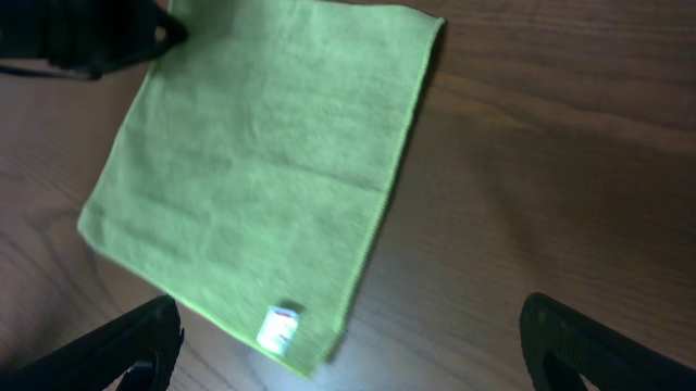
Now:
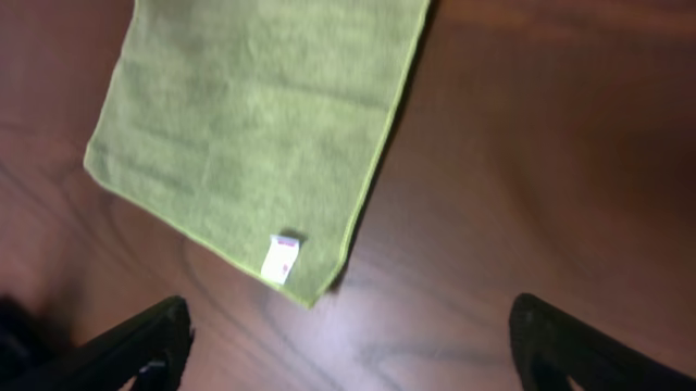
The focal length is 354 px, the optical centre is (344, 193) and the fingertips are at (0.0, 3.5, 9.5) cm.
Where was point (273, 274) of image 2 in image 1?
[269, 344]
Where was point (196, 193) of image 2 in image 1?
[194, 262]
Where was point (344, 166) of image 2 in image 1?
[340, 241]
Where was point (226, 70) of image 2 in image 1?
[230, 146]
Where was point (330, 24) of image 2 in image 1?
[328, 113]
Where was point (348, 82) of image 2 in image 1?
[345, 165]
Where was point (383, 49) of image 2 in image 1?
[376, 138]
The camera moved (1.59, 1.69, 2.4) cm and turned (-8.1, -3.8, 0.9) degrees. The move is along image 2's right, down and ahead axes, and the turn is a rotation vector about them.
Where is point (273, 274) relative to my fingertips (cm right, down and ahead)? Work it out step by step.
In image 1: (269, 344)
Lens distortion: small
Corrected for the turn = (269, 344) rotated by (8.1, 3.8, -0.9) degrees = (298, 287)
Parallax in x = 298 - 273 = 25 px
Pixels from centre = 298 - 344 = -46 px
Depth = (focal length * move right - pixels from centre * move ahead) / parallax = (354 * 1.59 - (-46) * 2.4) / 25 = (562.86 - (-110.4)) / 25 = 673.26 / 25 = 26.9 cm
Right of the camera = (x - centre x) * depth / focal length = (273 - 344) * 26.9 / 354 = -5.4 cm
Down from the camera = (y - centre y) * depth / focal length = (274 - 193) * 26.9 / 354 = 6.2 cm
Offset = (right, down, depth) - fingertips = (-5.4, 6.2, 26.9) - (0.0, 3.5, 9.5) = (-5.4, 2.7, 17.4) cm
If I closed now, would that point be between the fingertips? no
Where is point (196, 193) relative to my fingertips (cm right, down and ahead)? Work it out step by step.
In image 1: (194, 262)
Lens distortion: small
Corrected for the turn = (194, 262) rotated by (8.1, 3.8, -0.9) degrees = (224, 212)
Parallax in x = 224 - 196 = 28 px
Pixels from centre = 224 - 344 = -120 px
Depth = (focal length * move right - pixels from centre * move ahead) / parallax = (354 * 1.59 - (-120) * 2.4) / 28 = (562.86 - (-288)) / 28 = 850.86 / 28 = 30.4 cm
Right of the camera = (x - centre x) * depth / focal length = (196 - 344) * 30.4 / 354 = -12.7 cm
Down from the camera = (y - centre y) * depth / focal length = (193 - 193) * 30.4 / 354 = 0.0 cm
Offset = (right, down, depth) - fingertips = (-12.7, 0.0, 30.4) - (0.0, 3.5, 9.5) = (-12.7, -3.5, 20.9) cm
If I closed now, would that point be between the fingertips? no
